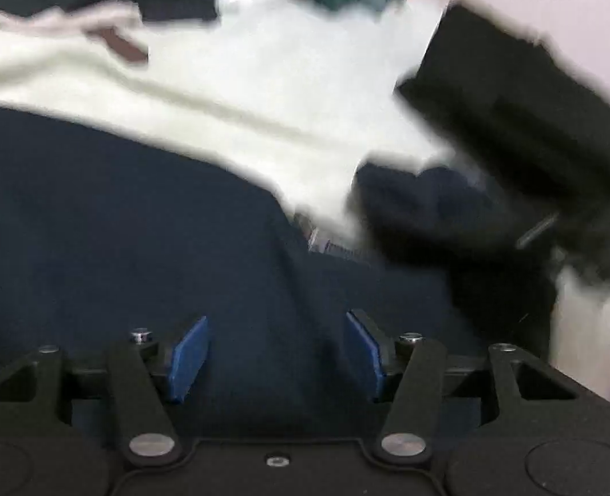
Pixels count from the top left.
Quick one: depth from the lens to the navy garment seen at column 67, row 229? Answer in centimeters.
19.8
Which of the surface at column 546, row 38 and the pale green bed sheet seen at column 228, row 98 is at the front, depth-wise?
pale green bed sheet seen at column 228, row 98
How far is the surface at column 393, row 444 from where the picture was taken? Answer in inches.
2.5
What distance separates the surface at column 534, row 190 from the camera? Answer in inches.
15.1
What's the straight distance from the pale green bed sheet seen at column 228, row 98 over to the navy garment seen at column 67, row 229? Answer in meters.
0.189
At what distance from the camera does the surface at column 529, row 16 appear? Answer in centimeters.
64.6
